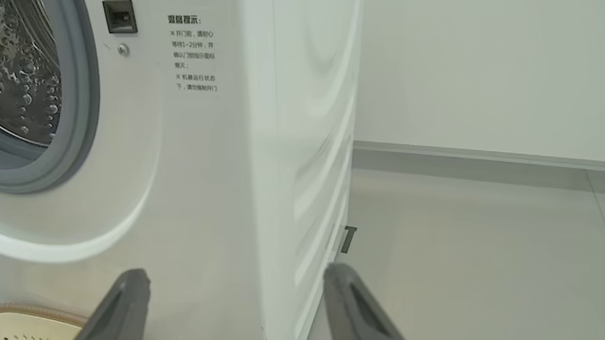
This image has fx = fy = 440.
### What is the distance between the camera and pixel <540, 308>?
69.7 cm.

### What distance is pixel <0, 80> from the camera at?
55.9 cm.

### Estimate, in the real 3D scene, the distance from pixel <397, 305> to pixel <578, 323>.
25.2 cm.

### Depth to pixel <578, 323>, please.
67.0 cm.

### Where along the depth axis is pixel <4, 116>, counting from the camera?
52.2 cm.

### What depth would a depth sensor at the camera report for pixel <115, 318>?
8.2 cm.

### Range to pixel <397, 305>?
69.4 cm.

